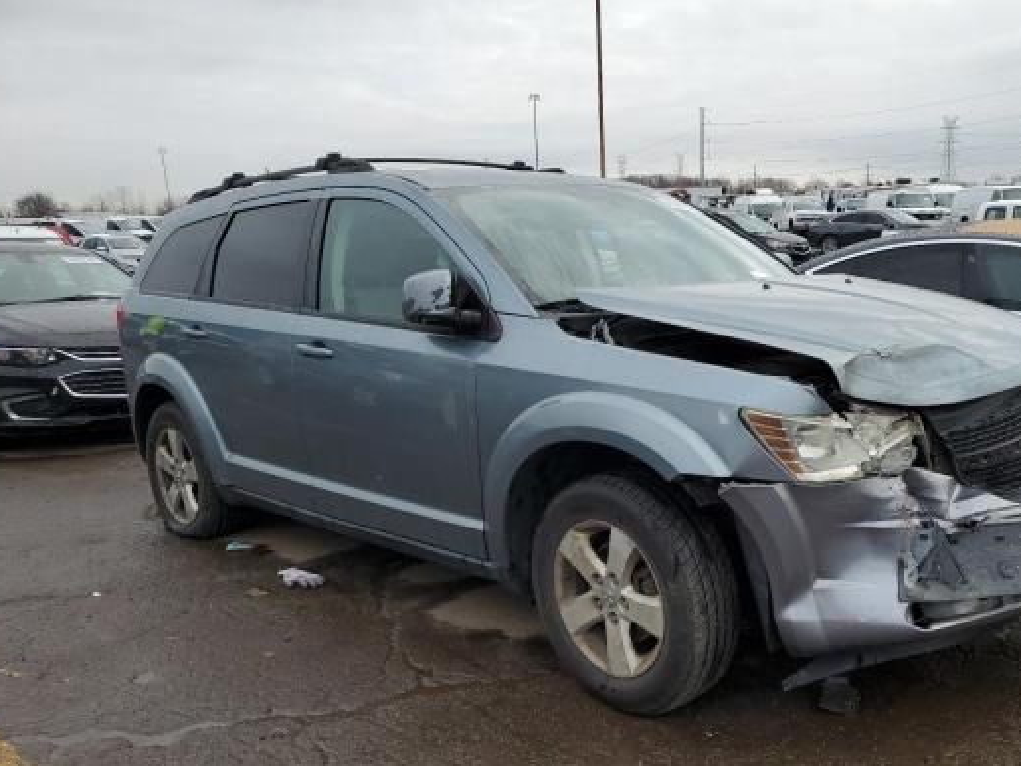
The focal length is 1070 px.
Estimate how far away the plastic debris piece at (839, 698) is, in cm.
361.3
